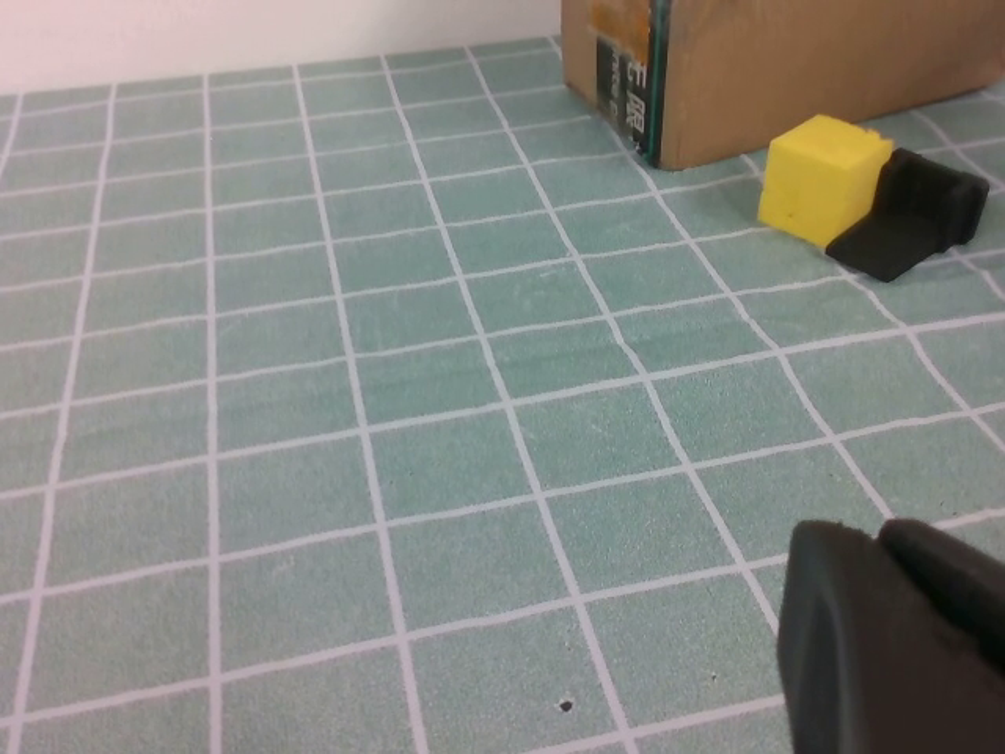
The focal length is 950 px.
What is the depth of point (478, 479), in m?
0.30
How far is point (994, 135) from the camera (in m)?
0.46
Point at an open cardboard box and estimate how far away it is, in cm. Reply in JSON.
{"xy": [785, 71], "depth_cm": 44.3}
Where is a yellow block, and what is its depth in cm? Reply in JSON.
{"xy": [820, 176], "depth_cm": 38.1}
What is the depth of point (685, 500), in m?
0.29
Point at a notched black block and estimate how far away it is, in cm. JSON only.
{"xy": [911, 212], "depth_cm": 38.5}
